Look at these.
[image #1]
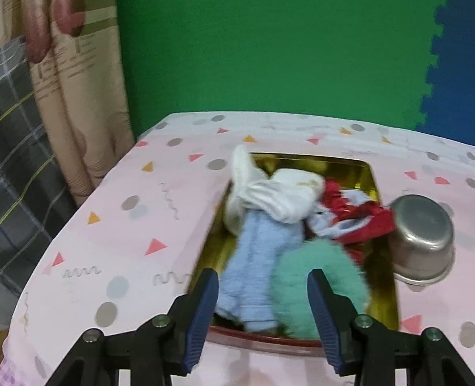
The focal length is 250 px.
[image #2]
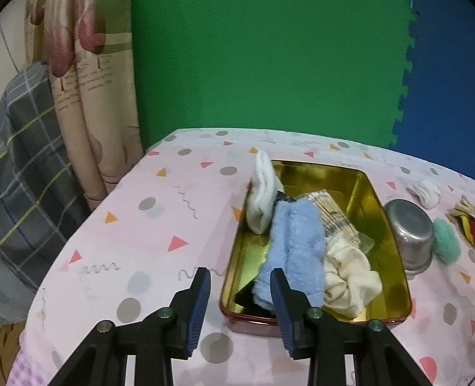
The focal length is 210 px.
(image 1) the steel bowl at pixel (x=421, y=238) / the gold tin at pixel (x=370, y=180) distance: 10.2 centimetres
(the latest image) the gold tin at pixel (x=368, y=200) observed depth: 25.8 centimetres
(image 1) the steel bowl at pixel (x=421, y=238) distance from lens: 20.1 centimetres
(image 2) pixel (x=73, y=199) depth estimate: 57.1 centimetres
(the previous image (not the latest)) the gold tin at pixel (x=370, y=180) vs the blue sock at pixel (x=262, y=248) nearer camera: The blue sock
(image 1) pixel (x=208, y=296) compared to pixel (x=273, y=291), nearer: Pixel (x=208, y=296)
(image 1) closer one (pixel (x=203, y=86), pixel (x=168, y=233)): Pixel (x=168, y=233)
